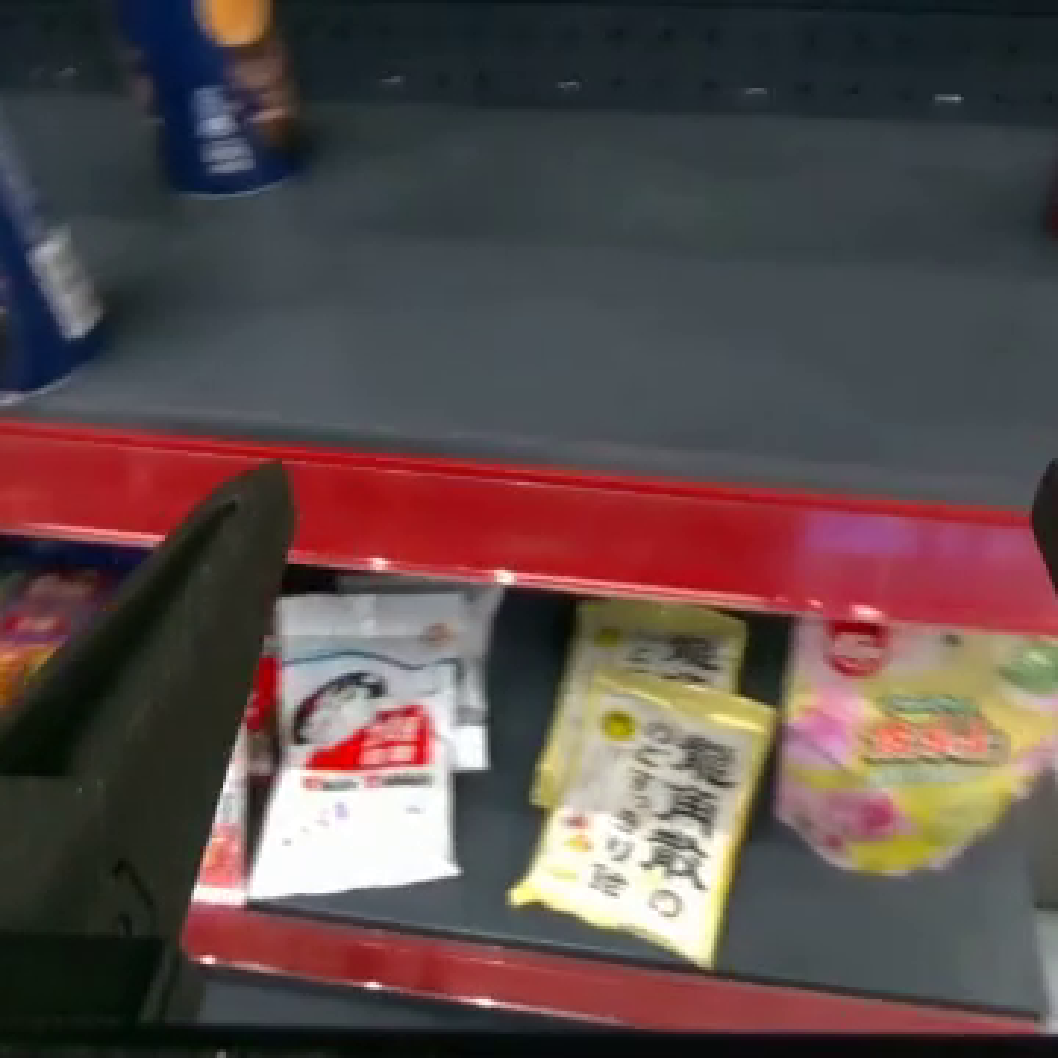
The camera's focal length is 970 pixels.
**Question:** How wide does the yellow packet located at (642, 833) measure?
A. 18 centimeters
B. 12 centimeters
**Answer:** B. 12 centimeters

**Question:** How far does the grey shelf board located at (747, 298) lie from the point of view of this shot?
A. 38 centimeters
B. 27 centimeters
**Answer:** A. 38 centimeters

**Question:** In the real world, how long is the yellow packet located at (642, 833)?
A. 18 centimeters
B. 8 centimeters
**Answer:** A. 18 centimeters

